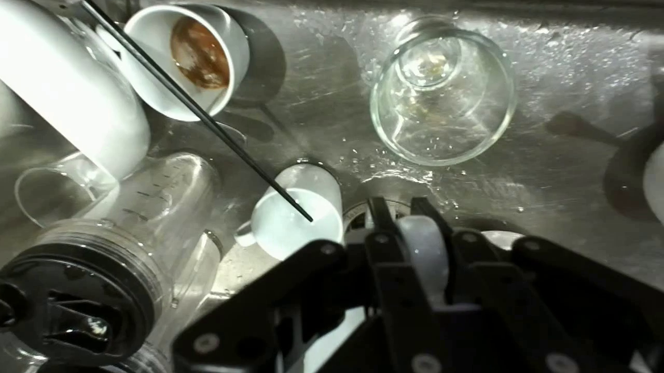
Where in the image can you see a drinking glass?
(441, 99)

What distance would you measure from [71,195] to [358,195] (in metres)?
0.290

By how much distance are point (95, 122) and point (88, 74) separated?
0.032m

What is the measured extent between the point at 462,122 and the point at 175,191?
0.238 m

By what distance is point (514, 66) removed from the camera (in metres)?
0.325

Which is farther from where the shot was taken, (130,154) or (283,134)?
(283,134)

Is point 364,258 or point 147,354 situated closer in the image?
point 364,258

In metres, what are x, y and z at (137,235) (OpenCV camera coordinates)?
(-0.134, 0.033, 0.258)

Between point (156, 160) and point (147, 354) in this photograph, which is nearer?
point (147, 354)

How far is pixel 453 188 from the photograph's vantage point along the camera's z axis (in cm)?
39.9

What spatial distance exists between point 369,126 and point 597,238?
27.1cm

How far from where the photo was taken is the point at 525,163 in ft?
1.225

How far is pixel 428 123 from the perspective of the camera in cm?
27.5

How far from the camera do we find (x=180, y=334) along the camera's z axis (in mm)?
87

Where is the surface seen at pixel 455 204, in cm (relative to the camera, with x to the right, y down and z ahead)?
(13.0, 1.8, 40.9)

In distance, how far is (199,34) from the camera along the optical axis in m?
0.331

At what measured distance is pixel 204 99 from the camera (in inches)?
13.53

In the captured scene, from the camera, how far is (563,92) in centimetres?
33.3
